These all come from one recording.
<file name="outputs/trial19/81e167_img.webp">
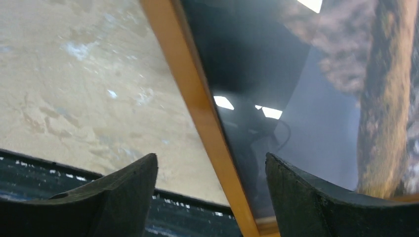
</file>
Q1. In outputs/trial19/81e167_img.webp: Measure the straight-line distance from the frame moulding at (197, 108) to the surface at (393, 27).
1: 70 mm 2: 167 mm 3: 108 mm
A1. 2

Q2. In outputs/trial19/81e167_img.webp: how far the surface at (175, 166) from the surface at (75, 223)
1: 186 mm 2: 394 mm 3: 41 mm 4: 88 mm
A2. 1

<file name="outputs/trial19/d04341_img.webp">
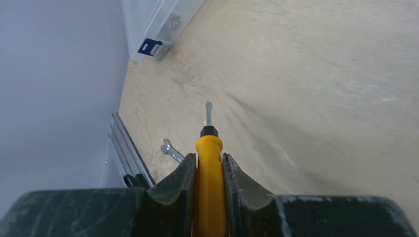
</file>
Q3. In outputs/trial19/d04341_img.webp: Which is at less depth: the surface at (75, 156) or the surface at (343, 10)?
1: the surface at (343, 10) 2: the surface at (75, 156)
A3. 1

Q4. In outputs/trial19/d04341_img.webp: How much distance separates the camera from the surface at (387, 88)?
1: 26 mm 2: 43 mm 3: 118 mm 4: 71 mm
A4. 3

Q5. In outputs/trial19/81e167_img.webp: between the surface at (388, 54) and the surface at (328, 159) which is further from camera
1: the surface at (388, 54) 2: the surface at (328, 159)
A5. 2

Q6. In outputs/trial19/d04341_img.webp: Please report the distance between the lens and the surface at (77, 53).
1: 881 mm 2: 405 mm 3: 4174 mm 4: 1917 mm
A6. 2

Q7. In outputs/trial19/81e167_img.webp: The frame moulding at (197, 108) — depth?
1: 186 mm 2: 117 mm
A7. 1

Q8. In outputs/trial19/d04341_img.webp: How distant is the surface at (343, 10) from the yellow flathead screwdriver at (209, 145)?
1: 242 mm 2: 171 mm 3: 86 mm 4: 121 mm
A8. 4

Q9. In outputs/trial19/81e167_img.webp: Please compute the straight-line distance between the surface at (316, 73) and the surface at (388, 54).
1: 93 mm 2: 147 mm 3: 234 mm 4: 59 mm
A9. 4

